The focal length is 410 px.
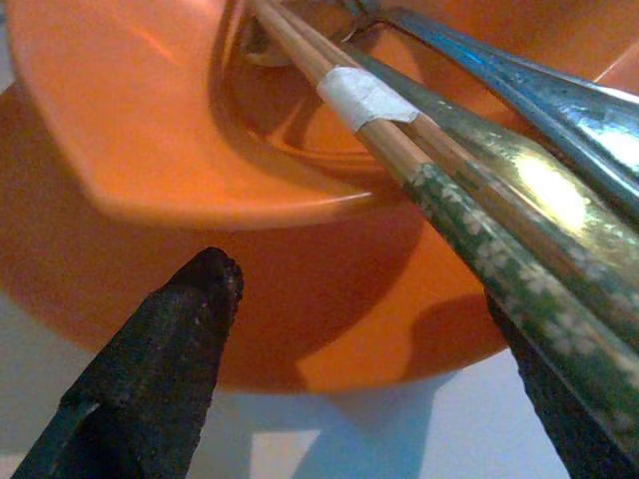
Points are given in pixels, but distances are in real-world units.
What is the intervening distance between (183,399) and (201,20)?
0.388 ft

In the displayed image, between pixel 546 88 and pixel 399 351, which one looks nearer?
pixel 546 88

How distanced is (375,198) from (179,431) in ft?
0.17

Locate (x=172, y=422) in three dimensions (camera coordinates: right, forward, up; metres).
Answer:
(-0.025, 0.067, -0.030)

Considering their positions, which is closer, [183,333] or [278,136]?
[183,333]

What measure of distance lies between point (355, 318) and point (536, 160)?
0.07 metres

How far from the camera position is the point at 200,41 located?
129 mm

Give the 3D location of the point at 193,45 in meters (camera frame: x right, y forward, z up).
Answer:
(-0.041, 0.127, 0.063)

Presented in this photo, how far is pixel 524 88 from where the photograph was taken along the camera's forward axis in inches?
2.79

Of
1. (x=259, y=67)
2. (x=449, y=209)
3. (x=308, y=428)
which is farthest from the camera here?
(x=259, y=67)

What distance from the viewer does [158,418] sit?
6.4 cm

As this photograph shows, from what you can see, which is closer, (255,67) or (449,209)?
(449,209)

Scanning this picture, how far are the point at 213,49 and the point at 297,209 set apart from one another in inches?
3.61

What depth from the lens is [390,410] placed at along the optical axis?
0.362 ft

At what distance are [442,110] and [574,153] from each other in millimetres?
22

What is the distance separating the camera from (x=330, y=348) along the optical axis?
0.373 feet

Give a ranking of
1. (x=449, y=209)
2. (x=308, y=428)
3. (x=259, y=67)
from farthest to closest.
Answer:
1. (x=259, y=67)
2. (x=308, y=428)
3. (x=449, y=209)

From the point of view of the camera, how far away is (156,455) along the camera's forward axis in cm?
6.3

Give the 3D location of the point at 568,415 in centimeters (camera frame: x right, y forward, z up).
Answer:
(4.1, 6.7, -2.9)

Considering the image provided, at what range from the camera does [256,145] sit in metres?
0.10

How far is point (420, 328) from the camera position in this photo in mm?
111

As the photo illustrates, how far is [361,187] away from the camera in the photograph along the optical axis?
0.224ft
